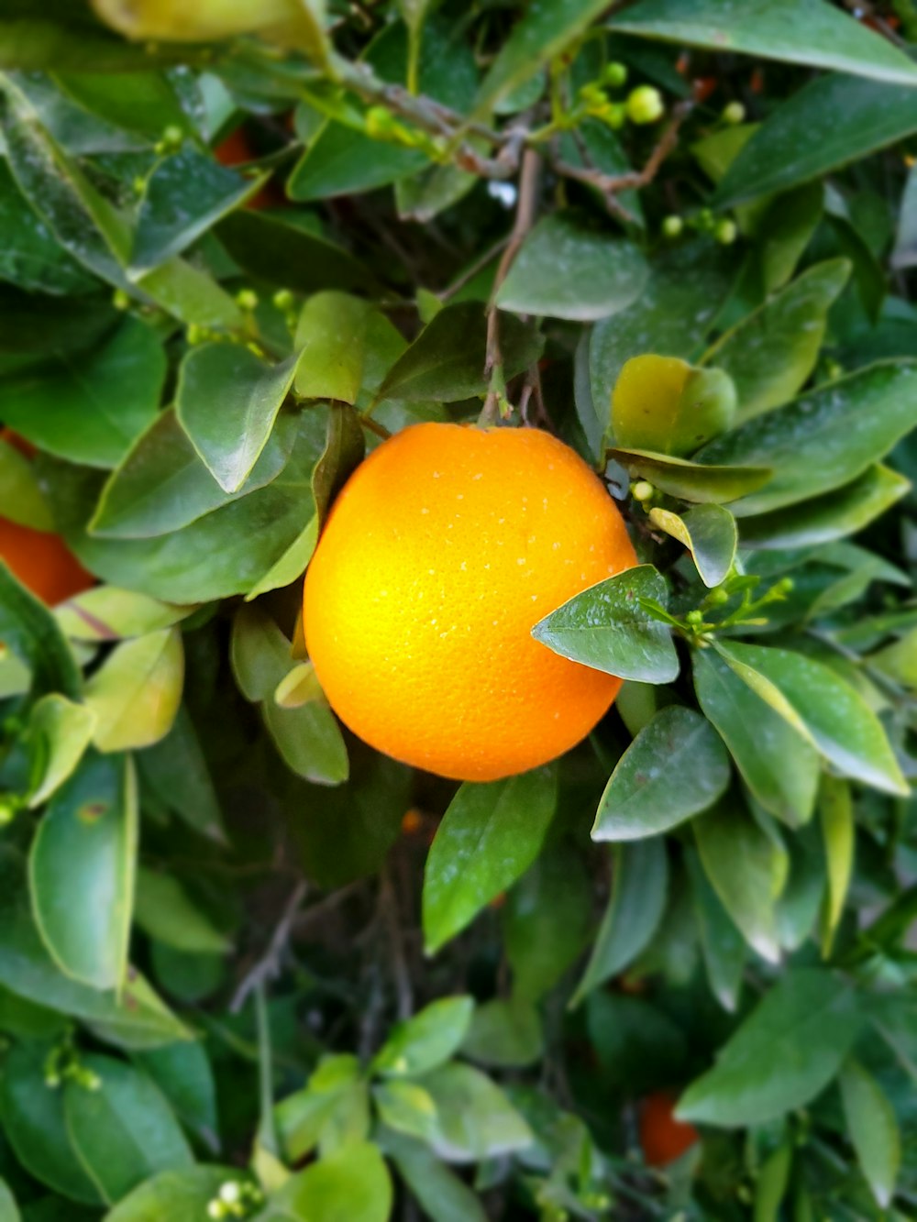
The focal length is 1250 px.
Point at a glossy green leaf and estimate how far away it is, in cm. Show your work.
Position in the image: (484, 850)
Edges: (424, 935), (548, 766)
Span in pixels = sqrt((548 - 424)^2 + (935 - 766)^2) = 210 px
Actual span ≈ 5.2 cm
Depth = focal length * actual span / span in pixels = 1250 * 5.2 / 210 = 31.0 cm
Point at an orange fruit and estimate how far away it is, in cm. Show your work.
Position in the image: (462, 598)
Edges: (440, 774), (484, 429)
Span in pixels = sqrt((484 - 440)^2 + (774 - 429)^2) = 348 px
Actual span ≈ 7.8 cm
Depth = focal length * actual span / span in pixels = 1250 * 7.8 / 348 = 28.0 cm
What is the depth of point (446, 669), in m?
0.275
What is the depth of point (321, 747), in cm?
31.6
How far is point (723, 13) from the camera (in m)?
0.327
